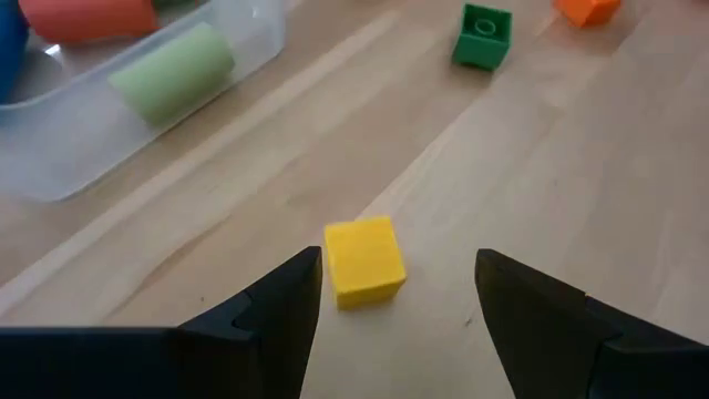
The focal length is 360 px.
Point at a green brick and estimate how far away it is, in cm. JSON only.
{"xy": [484, 37], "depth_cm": 22.5}
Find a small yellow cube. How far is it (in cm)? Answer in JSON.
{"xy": [362, 261], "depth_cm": 14.7}
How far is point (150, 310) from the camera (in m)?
0.162
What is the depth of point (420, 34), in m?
0.250
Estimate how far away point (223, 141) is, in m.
0.202
